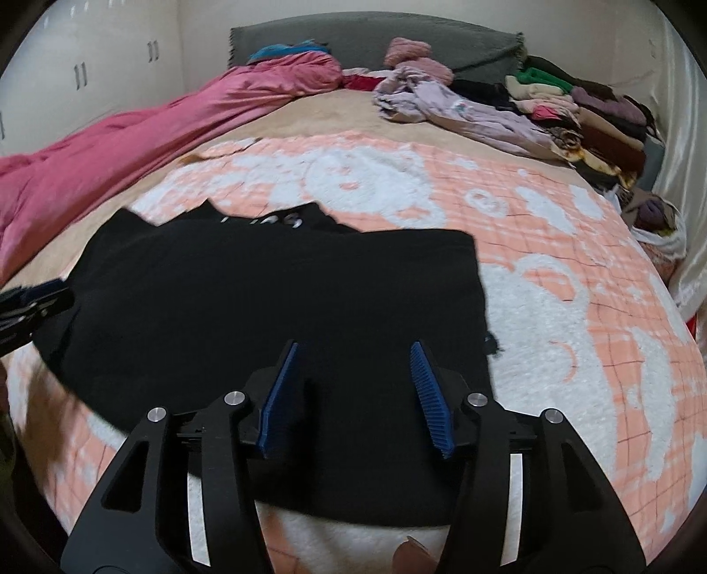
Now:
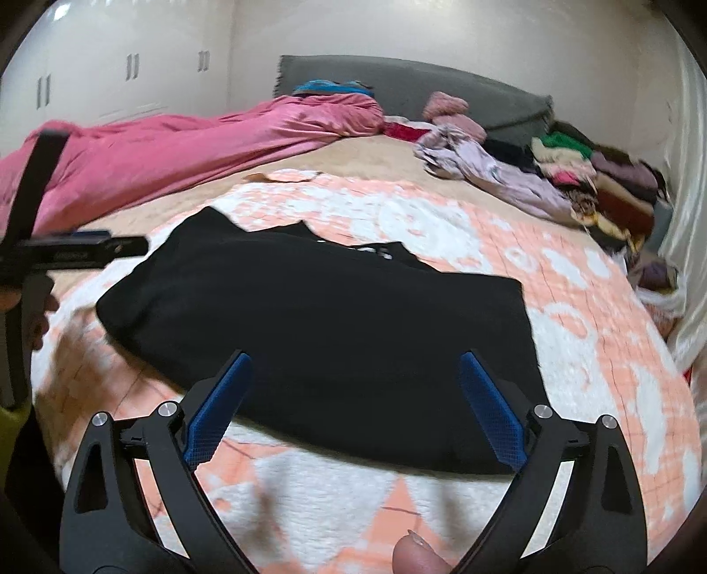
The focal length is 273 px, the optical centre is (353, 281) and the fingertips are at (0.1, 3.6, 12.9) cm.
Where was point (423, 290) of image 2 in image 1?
[332, 261]
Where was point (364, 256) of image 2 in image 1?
[265, 229]
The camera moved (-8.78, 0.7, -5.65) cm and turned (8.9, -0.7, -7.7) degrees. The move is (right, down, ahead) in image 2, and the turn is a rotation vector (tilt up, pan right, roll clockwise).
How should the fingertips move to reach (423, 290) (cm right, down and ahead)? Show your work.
Same point in image 1: (332, 261)
Lens distortion: small
Without the rotation = (332, 261) rotated by (-8.9, 0.7, 7.7) degrees = (335, 301)
Parallax in x = 335 - 423 = -88 px
Pixels from centre = 335 - 353 = -18 px
Depth = (focal length * move right - pixels from centre * move ahead) / parallax = (273 * (-8.78) - (-18) * (-5.65)) / (-88) = (-2396.94 - 101.7) / (-88) = -2498.64 / (-88) = 28.4 cm
Right of the camera = (x - centre x) * depth / focal length = (423 - 353) * 28.4 / 273 = 7.3 cm
Down from the camera = (y - centre y) * depth / focal length = (290 - 281) * 28.4 / 273 = 0.9 cm
Offset = (right, down, depth) - fingertips = (7.3, 0.9, 28.4) - (0.1, 3.6, 12.9) = (7.2, -2.7, 15.5) cm
Between the fingers? no
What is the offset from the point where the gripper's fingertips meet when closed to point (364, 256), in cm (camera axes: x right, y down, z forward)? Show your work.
Same point in image 1: (265, 229)
Lens distortion: small
Without the rotation = (265, 229) rotated by (-8.9, 0.7, 7.7) degrees = (275, 261)
Parallax in x = 275 - 364 = -89 px
Pixels from centre = 275 - 353 = -78 px
Depth = (focal length * move right - pixels from centre * move ahead) / parallax = (273 * (-8.78) - (-78) * (-5.65)) / (-89) = (-2396.94 - 440.7) / (-89) = -2837.64 / (-89) = 31.9 cm
Right of the camera = (x - centre x) * depth / focal length = (364 - 353) * 31.9 / 273 = 1.3 cm
Down from the camera = (y - centre y) * depth / focal length = (256 - 281) * 31.9 / 273 = -2.9 cm
Offset = (right, down, depth) - fingertips = (1.3, -2.9, 31.9) - (0.1, 3.6, 12.9) = (1.2, -6.5, 19.0) cm
Between the fingers? no
